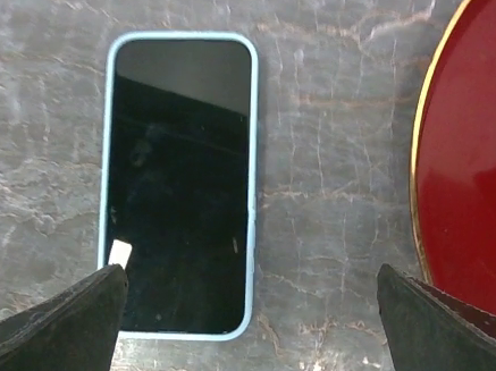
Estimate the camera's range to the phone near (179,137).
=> The camera is 21.8cm from the phone near (179,137).
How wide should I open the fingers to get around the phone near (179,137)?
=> Close to 7.5cm.
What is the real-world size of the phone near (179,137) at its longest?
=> About 15.0cm.
